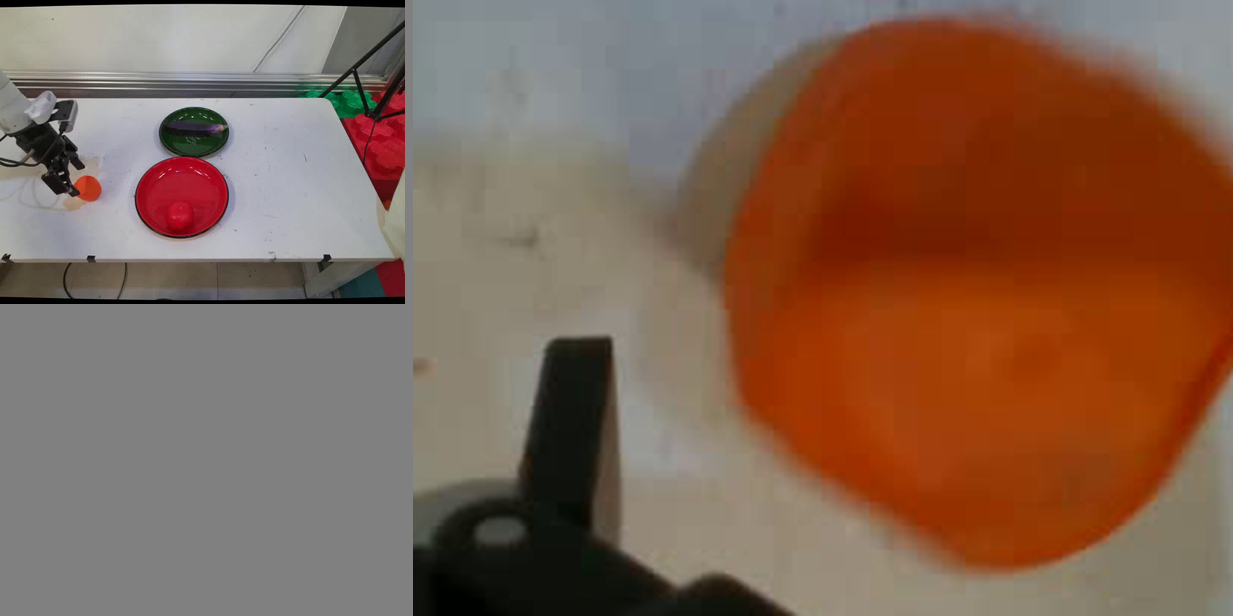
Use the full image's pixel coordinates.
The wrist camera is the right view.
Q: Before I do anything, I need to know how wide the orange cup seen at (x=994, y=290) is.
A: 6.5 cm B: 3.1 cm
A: A
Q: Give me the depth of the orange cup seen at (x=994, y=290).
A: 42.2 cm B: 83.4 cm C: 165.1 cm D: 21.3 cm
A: D
